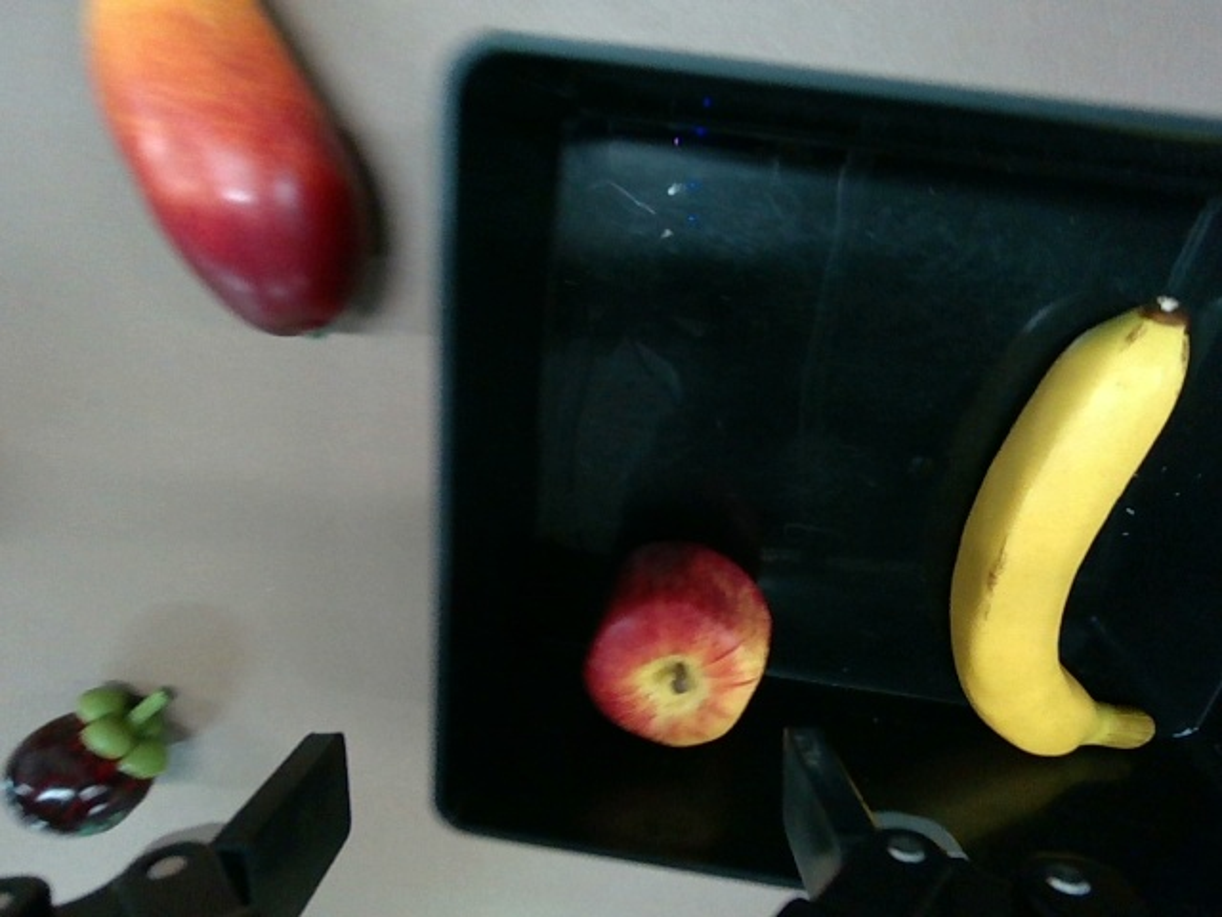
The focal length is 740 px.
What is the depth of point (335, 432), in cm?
30.7
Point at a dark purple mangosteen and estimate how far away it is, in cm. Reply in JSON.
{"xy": [86, 763], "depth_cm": 34.2}
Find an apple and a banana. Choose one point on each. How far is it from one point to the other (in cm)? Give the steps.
Apple: pixel (678, 644), depth ~ 25.5 cm
Banana: pixel (1054, 545), depth ~ 25.4 cm
Offset across the image ~ 13.5 cm
Depth offset = 25.5 - 25.4 = 0.1 cm
Straight-line distance = sqrt(offset across the image**2 + depth offset**2) = sqrt(13.5**2 + 0.1**2) = 13.5 cm
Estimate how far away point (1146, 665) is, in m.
0.311
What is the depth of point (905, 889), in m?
0.095
